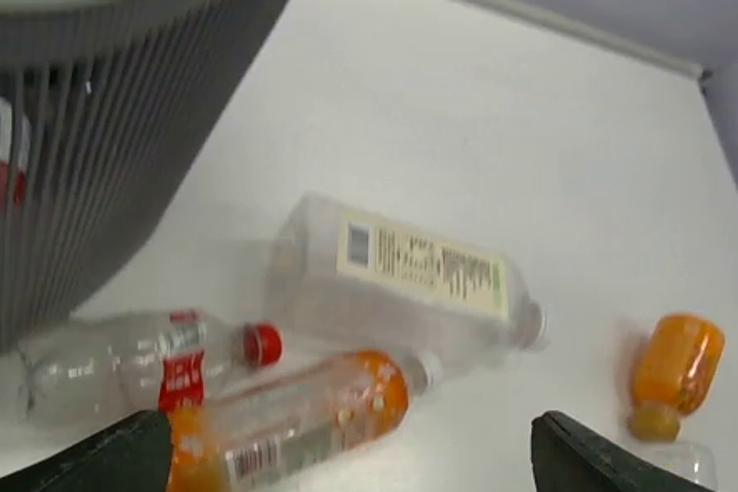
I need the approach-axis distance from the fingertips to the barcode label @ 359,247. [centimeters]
About 24 cm.
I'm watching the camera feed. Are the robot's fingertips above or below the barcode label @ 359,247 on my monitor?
Below.
